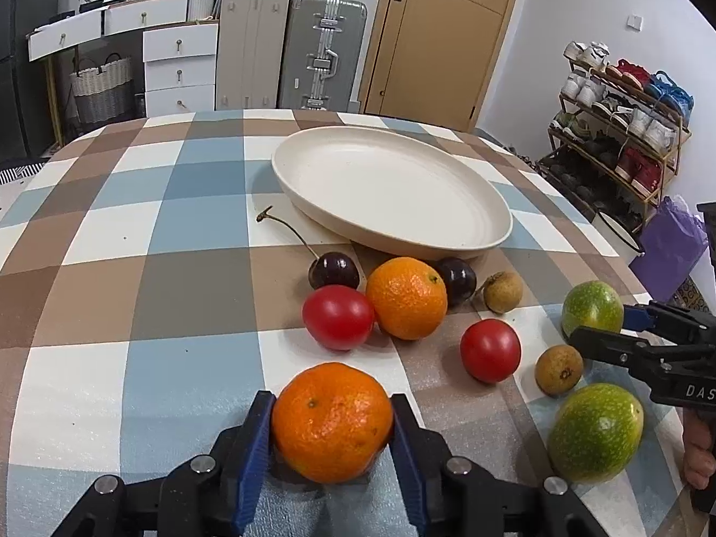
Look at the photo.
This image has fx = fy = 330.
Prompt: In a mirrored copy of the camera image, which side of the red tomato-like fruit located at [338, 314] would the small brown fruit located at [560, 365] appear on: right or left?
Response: left

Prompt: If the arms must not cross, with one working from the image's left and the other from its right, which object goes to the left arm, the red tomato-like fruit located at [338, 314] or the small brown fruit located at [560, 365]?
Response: the red tomato-like fruit

